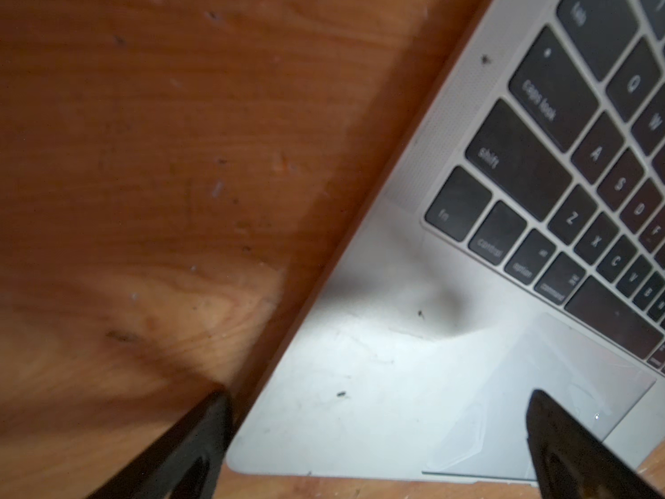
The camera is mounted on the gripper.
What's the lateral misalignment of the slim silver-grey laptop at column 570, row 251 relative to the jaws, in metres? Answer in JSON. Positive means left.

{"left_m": -0.071}

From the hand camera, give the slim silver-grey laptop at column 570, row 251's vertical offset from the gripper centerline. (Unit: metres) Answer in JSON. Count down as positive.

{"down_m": -0.034}

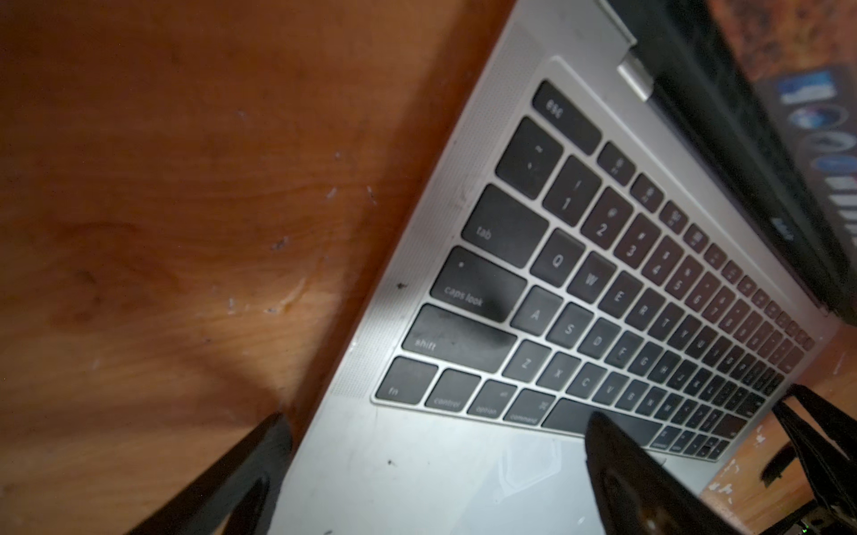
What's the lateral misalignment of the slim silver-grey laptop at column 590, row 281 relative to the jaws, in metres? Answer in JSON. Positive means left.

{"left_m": -0.059}

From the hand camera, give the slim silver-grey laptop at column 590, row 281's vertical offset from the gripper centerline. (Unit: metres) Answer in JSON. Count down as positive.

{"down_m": -0.030}

